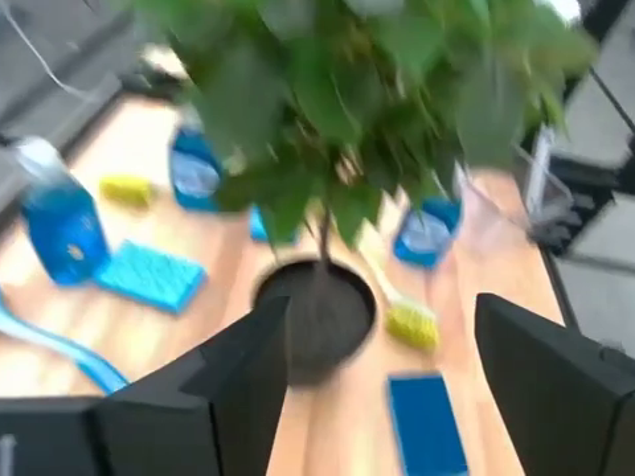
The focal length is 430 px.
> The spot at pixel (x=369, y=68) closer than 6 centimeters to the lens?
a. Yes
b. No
b.
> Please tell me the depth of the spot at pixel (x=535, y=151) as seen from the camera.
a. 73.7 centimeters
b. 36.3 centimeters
a.
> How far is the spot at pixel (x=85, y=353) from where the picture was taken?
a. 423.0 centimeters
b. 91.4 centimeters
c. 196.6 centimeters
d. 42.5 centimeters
d.
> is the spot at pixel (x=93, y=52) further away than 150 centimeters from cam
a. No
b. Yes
b.
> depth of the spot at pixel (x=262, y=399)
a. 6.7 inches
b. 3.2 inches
b.
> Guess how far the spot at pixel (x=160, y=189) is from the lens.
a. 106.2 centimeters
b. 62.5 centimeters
b.
